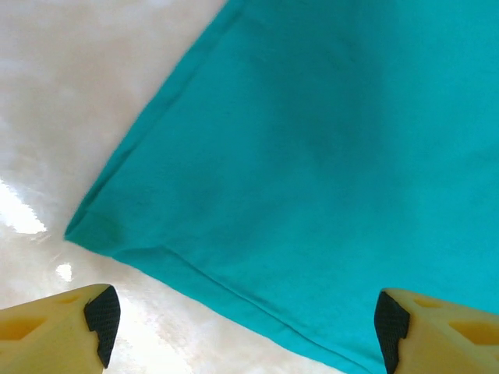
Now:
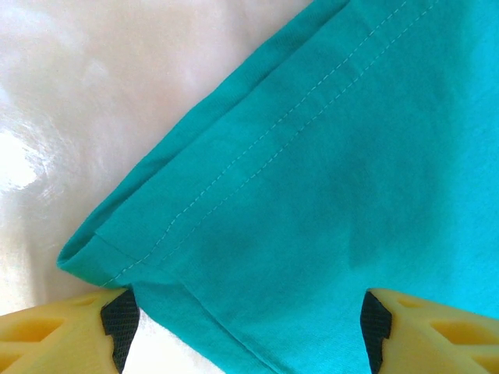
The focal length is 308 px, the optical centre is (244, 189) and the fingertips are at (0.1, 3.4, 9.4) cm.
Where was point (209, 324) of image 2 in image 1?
[189, 271]
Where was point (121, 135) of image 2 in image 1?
[93, 137]
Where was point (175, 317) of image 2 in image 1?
[162, 270]
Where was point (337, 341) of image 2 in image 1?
[298, 272]
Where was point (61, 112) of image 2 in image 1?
[47, 129]
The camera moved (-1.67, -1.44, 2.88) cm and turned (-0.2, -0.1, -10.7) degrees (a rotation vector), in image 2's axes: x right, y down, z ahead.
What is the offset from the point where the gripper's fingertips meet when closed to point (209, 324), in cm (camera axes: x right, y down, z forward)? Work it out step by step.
Match in image 1: (189, 271)
Lens distortion: small
With the camera's turn undone = (189, 271) rotated by (0.2, 0.1, 10.7) degrees = (175, 258)
Shift in y = 258 - 324 = -66 px
Pixels from centre = 258 - 189 = 69 px
Depth = (focal length × move down - pixels from centre × move ahead) / shift = (308 × (-1.44) - 69 × 2.88) / (-66) = (-443.52 - 198.72) / (-66) = -642.24 / (-66) = 9.7 cm
Right of the camera = (x - centre x) × depth / focal length = (209 - 244) × 9.7 / 308 = -1.1 cm
Down from the camera = (y - centre y) × depth / focal length = (324 - 189) × 9.7 / 308 = 4.3 cm
Offset = (right, down, depth) - fingertips = (-1.1, 4.3, 9.7) - (0.1, 3.4, 9.4) = (-1.2, 0.9, 0.3) cm
If I closed now, would that point be between the fingertips? yes
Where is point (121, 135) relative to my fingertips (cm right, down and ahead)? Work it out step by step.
Match in image 1: (93, 137)
Lens distortion: small
With the camera's turn undone = (93, 137) rotated by (0.2, 0.1, 10.7) degrees = (106, 109)
Shift in y = 109 - 135 = -26 px
Pixels from centre = 109 - 189 = -80 px
Depth = (focal length × move down - pixels from centre × move ahead) / shift = (308 × (-1.44) - (-80) × 2.88) / (-26) = (-443.52 - (-230.4)) / (-26) = -213.12 / (-26) = 8.2 cm
Right of the camera = (x - centre x) × depth / focal length = (121 - 244) × 8.2 / 308 = -3.3 cm
Down from the camera = (y - centre y) × depth / focal length = (135 - 189) × 8.2 / 308 = -1.4 cm
Offset = (right, down, depth) - fingertips = (-3.3, -1.4, 8.2) - (0.1, 3.4, 9.4) = (-3.4, -4.8, -1.2) cm
If I closed now, would that point be between the fingertips? no
